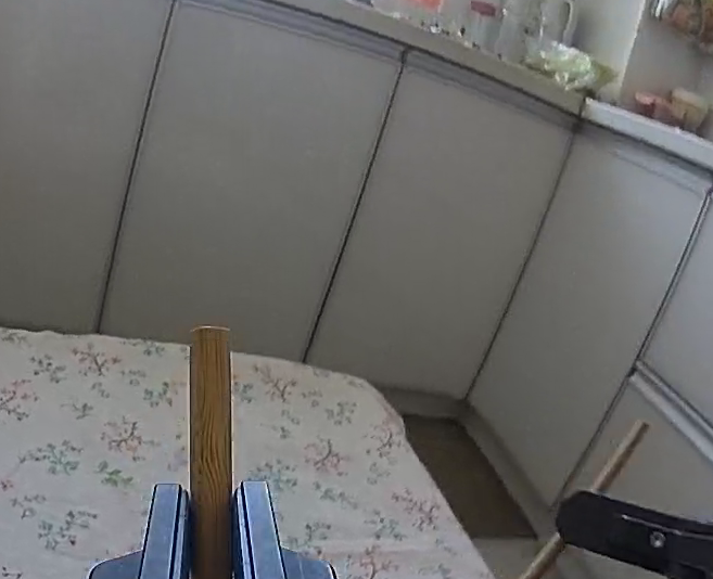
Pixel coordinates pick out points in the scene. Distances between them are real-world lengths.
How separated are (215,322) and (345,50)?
0.538 metres

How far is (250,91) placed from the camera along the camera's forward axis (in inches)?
41.46

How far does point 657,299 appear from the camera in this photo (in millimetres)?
1028

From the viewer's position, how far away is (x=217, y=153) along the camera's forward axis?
1076 mm

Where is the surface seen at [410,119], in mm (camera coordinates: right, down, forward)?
(103, -299, 1163)

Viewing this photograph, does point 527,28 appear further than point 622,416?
Yes

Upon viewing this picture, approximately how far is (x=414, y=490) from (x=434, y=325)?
0.731 metres

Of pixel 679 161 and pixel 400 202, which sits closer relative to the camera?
pixel 679 161

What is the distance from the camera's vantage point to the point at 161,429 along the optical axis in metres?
0.587

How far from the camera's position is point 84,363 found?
62.4 cm

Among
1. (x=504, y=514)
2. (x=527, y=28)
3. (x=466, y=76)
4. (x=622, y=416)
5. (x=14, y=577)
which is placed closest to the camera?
(x=14, y=577)

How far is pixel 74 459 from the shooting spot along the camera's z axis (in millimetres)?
504

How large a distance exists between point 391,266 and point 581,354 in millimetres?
392

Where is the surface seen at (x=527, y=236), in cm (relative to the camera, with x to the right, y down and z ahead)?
(35.3, -10.8, 133.8)

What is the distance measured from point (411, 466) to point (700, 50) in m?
1.488

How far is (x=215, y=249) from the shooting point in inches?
45.09

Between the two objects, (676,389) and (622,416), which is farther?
(622,416)

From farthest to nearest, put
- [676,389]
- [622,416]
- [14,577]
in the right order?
[622,416] → [676,389] → [14,577]

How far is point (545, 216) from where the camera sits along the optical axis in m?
1.333

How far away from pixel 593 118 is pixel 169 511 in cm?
127.4

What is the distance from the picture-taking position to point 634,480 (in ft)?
3.253

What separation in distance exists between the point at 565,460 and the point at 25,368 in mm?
933

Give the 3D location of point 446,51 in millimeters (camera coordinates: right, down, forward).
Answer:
(171, -414, 1121)
